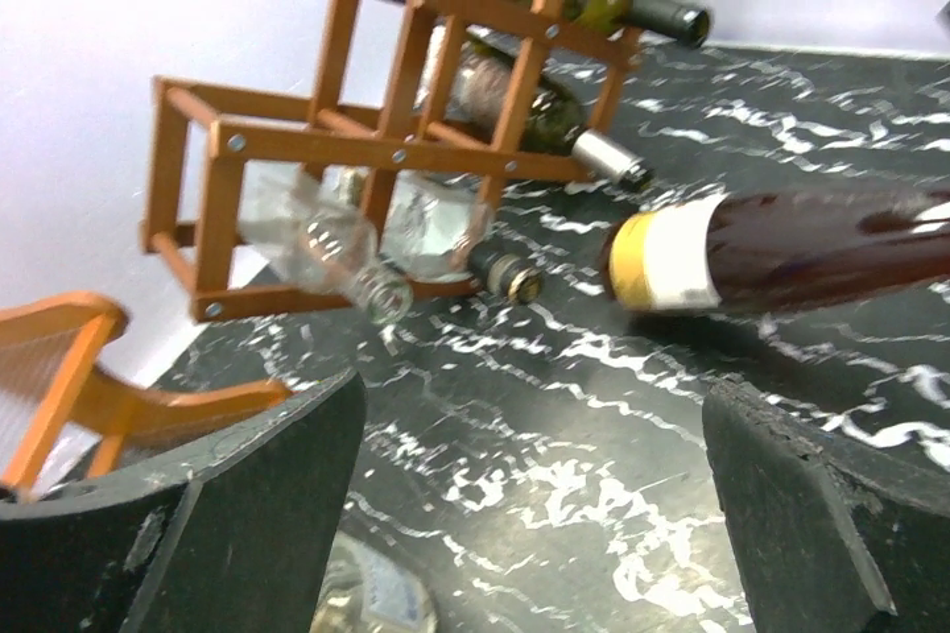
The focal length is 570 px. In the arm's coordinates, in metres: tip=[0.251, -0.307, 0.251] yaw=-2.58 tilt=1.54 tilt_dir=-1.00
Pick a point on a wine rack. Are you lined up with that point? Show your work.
Wine rack: at (387, 139)
Going straight down, the gripper lands at: (644, 594)
Gap right in the image ≈ -0.124 m
Gap up in the image ≈ 0.255 m
Image right, in the arm's axes = (cos(yaw), sin(yaw)) = (cos(-2.58), sin(-2.58)) = (-0.846, -0.533)
Image up, in the arm's axes = (-sin(yaw), cos(yaw)) = (0.533, -0.846)
Move = gap right * image right + gap up * image up = -0.124 * (-0.846, -0.533) + 0.255 * (0.533, -0.846) = (0.241, -0.150) m
Target = tip + move = (0.251, -0.307) + (0.241, -0.150) = (0.492, -0.457) m
Length of the move = sqrt(0.241^2 + (-0.150)^2) = 0.284 m
Lined up (within 0.02 m)? 0.284 >= 0.02, so no
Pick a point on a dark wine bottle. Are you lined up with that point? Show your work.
Dark wine bottle: at (810, 249)
Going straight down, the gripper lands at: (644, 594)
Gap right in the image ≈ 0.112 m
Gap up in the image ≈ 0.122 m
Image right, in the arm's axes = (cos(yaw), sin(yaw)) = (cos(-2.58), sin(-2.58)) = (-0.846, -0.533)
Image up, in the arm's axes = (-sin(yaw), cos(yaw)) = (0.533, -0.846)
Move = gap right * image right + gap up * image up = 0.112 * (-0.846, -0.533) + 0.122 * (0.533, -0.846) = (-0.030, -0.163) m
Target = tip + move = (0.251, -0.307) + (-0.030, -0.163) = (0.221, -0.470) m
Length of the move = sqrt((-0.030)^2 + (-0.163)^2) = 0.166 m
Lined up (within 0.02 m)? 0.166 >= 0.02, so no
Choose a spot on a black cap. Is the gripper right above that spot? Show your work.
Black cap: at (508, 276)
Going straight down, the gripper lands at: (644, 594)
Gap right in the image ≈ -0.060 m
Gap up in the image ≈ 0.184 m
Image right, in the arm's axes = (cos(yaw), sin(yaw)) = (cos(-2.58), sin(-2.58)) = (-0.846, -0.533)
Image up, in the arm's axes = (-sin(yaw), cos(yaw)) = (0.533, -0.846)
Move = gap right * image right + gap up * image up = -0.060 * (-0.846, -0.533) + 0.184 * (0.533, -0.846) = (0.149, -0.124) m
Target = tip + move = (0.251, -0.307) + (0.149, -0.124) = (0.400, -0.431) m
Length of the move = sqrt(0.149^2 + (-0.124)^2) = 0.194 m
Lined up (within 0.02 m)? 0.194 >= 0.02, so no
